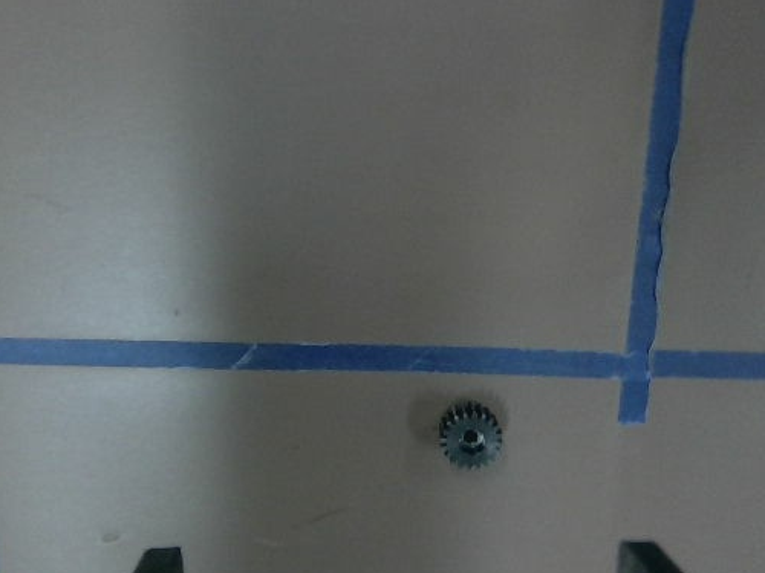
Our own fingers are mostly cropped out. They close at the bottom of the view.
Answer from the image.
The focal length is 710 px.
Input: Exercise: find the lateral displacement from the fingertips to the small black toothed bearing gear at x=470, y=437.
Output: 3.3 cm to the right
Input: What's the depth to the small black toothed bearing gear at x=470, y=437?
Output: 25.3 cm
